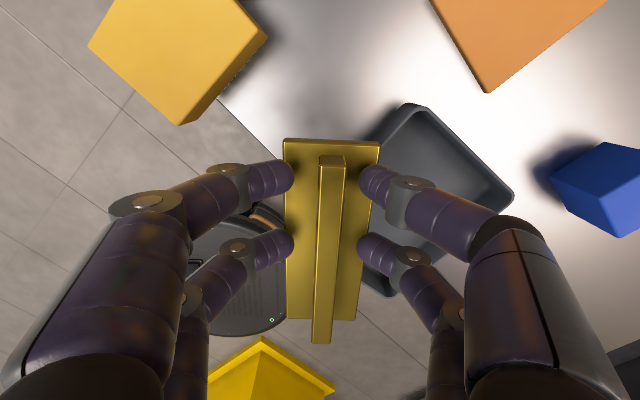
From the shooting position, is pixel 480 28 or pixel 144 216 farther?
pixel 480 28

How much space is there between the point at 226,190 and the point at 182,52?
12.1cm

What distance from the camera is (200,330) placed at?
0.097 metres

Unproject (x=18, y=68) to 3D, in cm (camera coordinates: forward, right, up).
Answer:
(90.1, -105.2, 45.9)

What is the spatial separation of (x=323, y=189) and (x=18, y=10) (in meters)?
1.342

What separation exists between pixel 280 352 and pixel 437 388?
1666 millimetres

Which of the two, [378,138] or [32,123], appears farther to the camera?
[32,123]

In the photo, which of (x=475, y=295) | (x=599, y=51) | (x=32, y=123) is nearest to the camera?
(x=475, y=295)

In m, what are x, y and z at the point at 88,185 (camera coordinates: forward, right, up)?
(1.089, -0.976, 0.061)

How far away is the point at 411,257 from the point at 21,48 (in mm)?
1401

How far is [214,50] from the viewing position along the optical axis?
0.168 metres

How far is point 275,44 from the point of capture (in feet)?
0.644

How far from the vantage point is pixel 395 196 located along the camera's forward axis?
0.113 meters

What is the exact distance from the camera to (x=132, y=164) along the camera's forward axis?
1.049 m

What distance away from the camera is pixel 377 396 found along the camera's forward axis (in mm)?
1739

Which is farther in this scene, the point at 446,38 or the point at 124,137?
the point at 124,137

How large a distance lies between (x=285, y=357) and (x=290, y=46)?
1.681m

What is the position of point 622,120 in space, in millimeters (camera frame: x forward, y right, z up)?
(219, 257, 67)

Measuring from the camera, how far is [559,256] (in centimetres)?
28.0

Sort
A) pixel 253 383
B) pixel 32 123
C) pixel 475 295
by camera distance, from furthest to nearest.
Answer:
pixel 253 383
pixel 32 123
pixel 475 295

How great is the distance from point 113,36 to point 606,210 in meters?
0.372

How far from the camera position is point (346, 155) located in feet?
0.473

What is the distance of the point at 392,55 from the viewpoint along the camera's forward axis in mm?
199
